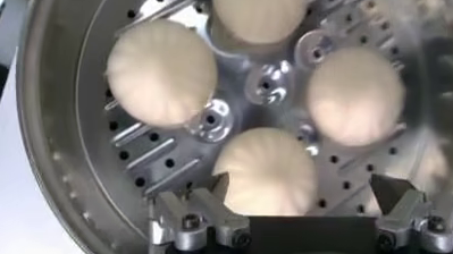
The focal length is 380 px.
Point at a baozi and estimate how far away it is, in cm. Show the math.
Pixel: (357, 96)
Edges: (355, 47), (355, 145)
Size in pixels = 145 - 47 = 98 px
True size ≈ 7.5 cm
Distance = focal length × true size / size in pixels = 380 × 7.5 / 98 = 29.1 cm
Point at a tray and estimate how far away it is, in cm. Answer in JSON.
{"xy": [270, 86], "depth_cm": 30.5}
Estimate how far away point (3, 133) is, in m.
0.404
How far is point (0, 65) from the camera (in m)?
0.867
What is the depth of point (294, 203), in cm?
25.4
